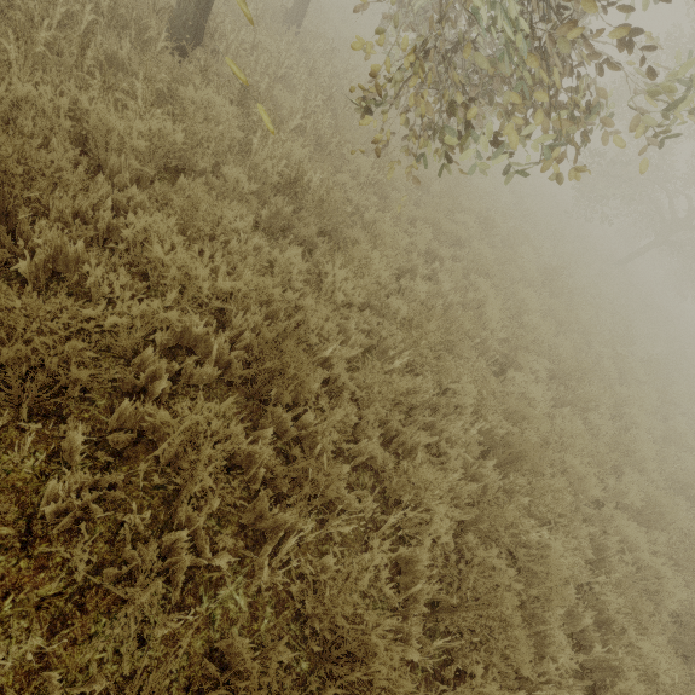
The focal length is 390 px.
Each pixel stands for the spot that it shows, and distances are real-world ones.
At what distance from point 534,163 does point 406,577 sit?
14.8 ft

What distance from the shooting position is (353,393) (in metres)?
4.01

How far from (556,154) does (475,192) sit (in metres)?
7.60

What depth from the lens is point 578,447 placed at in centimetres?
532

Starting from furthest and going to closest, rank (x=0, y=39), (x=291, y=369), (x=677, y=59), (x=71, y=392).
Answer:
(x=677, y=59)
(x=0, y=39)
(x=291, y=369)
(x=71, y=392)

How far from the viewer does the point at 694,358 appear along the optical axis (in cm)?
1636

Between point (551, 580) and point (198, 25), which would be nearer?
point (551, 580)

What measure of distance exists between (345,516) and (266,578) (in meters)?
0.78

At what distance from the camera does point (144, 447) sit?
2.69 metres

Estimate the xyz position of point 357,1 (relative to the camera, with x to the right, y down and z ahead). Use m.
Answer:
(0.49, -17.94, 19.87)

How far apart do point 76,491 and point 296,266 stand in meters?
2.82

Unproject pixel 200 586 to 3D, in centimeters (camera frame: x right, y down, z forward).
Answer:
(-92, 149, 242)

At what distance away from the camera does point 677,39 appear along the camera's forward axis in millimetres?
15874

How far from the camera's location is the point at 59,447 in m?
2.40

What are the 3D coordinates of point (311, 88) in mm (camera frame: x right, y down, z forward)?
(-756, -5363, 7947)

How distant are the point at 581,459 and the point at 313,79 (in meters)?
8.79

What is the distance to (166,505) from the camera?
2563 millimetres

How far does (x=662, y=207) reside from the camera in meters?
24.8

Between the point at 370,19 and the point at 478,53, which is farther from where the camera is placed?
the point at 370,19

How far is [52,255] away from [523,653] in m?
4.94

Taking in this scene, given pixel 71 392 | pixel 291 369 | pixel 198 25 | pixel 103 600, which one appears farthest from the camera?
pixel 198 25

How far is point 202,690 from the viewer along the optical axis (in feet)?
7.08
